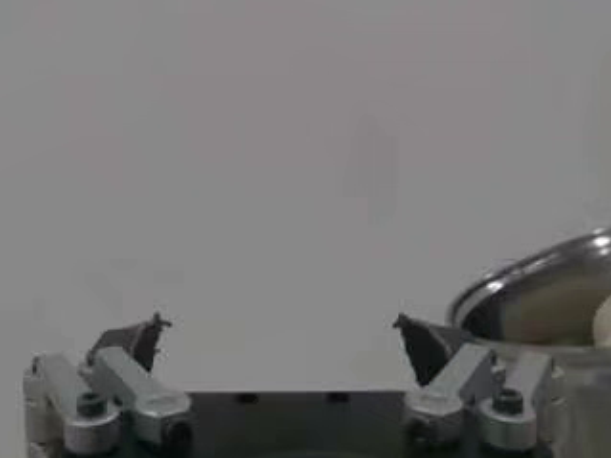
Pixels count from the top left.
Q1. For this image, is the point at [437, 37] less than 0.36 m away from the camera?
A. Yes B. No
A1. B

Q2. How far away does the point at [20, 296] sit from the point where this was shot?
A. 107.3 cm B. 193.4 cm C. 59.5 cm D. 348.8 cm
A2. C

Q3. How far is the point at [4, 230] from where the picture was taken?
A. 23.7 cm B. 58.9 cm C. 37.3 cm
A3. B

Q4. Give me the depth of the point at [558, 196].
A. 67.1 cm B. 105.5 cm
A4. A

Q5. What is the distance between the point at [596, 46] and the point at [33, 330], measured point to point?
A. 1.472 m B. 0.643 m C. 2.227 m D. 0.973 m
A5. B

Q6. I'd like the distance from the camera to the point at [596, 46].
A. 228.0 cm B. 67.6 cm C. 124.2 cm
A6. B

